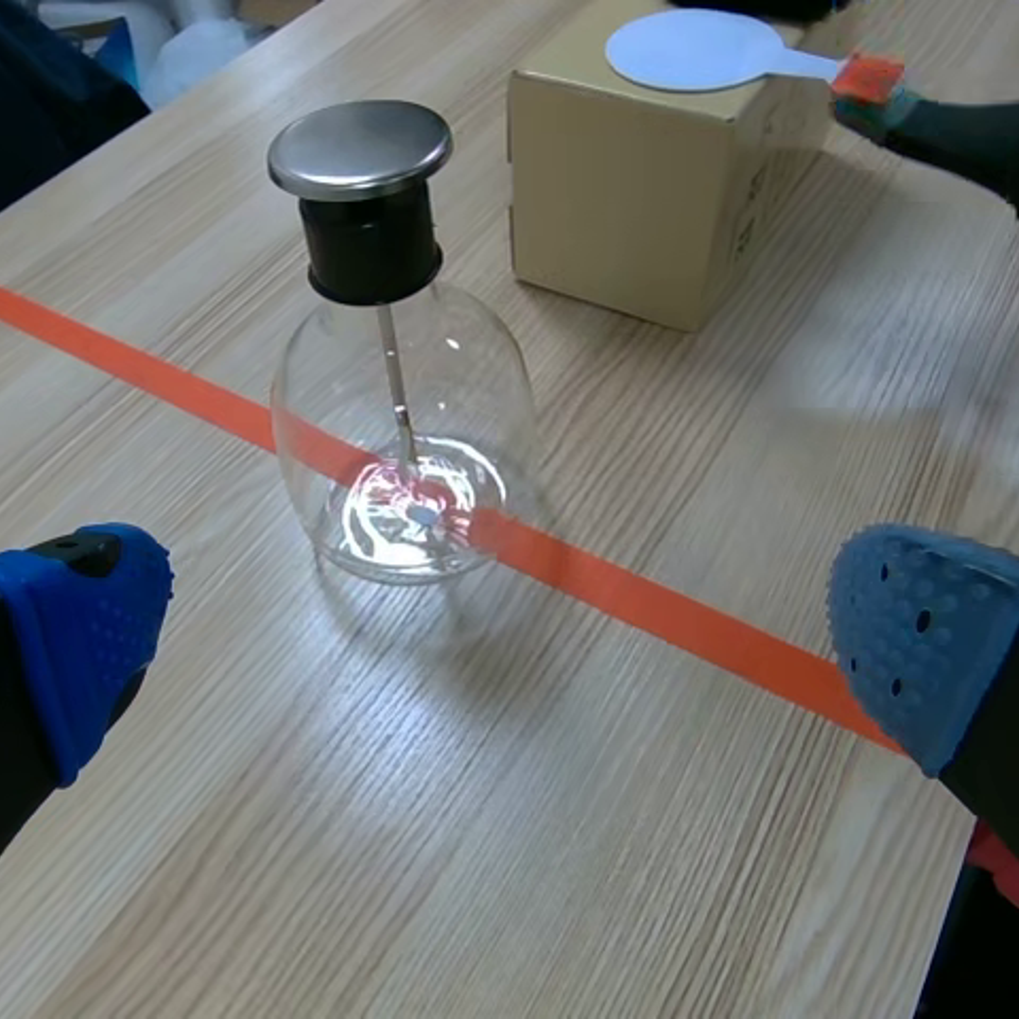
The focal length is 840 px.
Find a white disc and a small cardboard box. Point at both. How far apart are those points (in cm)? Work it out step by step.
White disc: at (676, 52), depth ≈ 32.5 cm
Small cardboard box: at (648, 192), depth ≈ 34.1 cm
Gap across the image ≈ 4.9 cm
Depth gap = 34.1 - 32.5 = 1.6 cm
Straight-line distance = √(gap across the image² + depth gap²) = √(4.9² + 1.6²) = 5.2 cm
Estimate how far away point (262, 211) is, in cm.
48.4
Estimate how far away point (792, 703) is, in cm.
27.1
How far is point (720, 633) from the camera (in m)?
0.289
